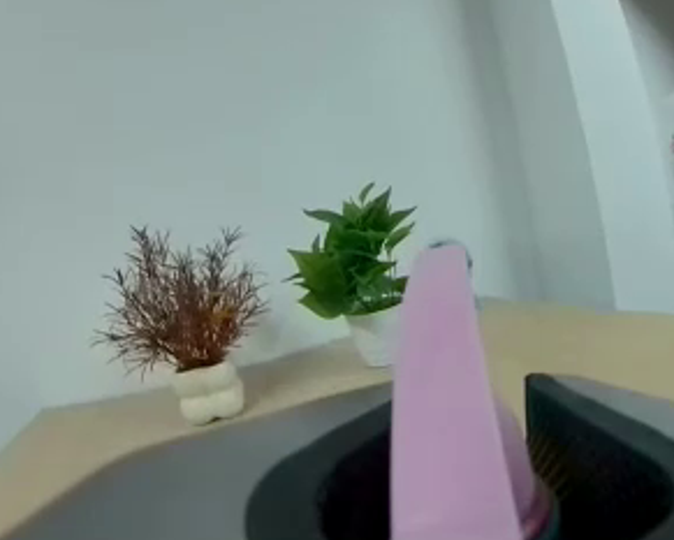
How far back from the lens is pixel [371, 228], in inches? 21.5 inches
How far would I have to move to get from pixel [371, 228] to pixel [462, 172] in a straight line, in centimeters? 55.1 centimeters
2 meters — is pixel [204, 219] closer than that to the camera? yes
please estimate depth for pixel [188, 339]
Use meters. 0.537 meters
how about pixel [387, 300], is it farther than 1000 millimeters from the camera no
